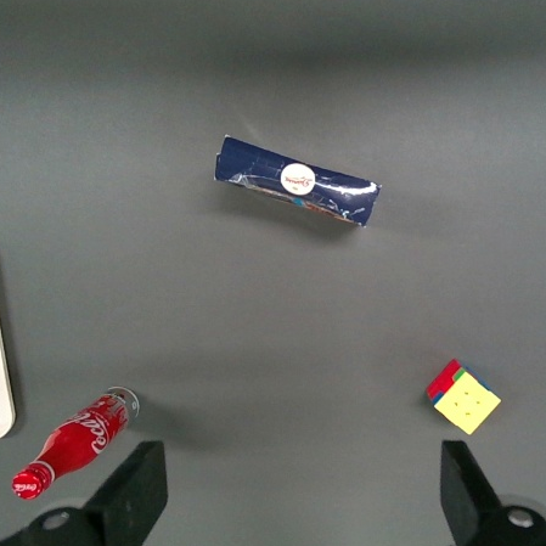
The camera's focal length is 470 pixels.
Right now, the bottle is 43 cm from the gripper tips.
